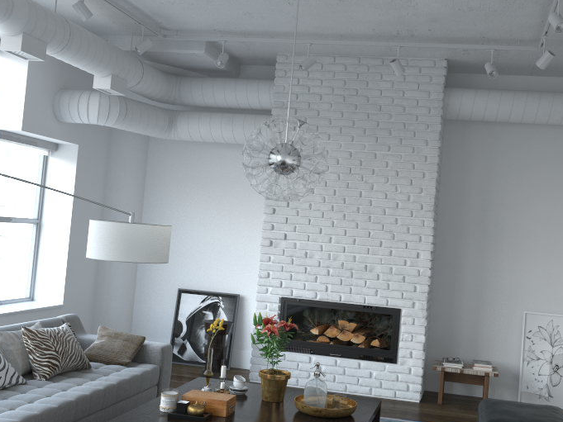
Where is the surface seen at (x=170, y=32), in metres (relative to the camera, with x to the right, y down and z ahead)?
(-1.02, -1.65, 6.85)

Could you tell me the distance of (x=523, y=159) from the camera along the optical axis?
7134 mm

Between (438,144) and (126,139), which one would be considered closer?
(438,144)

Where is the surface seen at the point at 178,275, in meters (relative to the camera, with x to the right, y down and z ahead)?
(-1.11, 0.69, 8.01)

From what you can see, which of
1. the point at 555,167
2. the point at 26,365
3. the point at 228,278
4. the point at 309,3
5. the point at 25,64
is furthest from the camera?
the point at 228,278

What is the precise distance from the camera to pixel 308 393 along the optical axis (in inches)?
177

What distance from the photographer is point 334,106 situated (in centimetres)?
704

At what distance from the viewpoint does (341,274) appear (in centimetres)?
695

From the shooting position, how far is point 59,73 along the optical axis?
22.8 feet

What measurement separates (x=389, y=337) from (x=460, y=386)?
1008 millimetres

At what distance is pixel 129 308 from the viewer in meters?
8.07

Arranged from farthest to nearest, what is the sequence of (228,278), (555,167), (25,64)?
1. (228,278)
2. (555,167)
3. (25,64)

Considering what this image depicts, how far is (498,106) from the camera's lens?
675 centimetres

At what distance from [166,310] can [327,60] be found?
3188 mm

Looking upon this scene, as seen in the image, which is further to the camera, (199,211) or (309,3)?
(199,211)

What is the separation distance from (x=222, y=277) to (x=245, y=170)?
3.30 metres

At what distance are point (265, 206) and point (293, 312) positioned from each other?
41.6 inches

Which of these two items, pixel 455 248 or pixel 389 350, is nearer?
pixel 389 350

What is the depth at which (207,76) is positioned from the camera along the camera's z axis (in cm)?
802

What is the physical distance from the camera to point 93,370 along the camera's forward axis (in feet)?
17.3

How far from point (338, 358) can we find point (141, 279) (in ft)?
8.05

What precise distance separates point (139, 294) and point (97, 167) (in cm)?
145

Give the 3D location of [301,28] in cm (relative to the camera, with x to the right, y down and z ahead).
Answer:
(17, -157, 627)
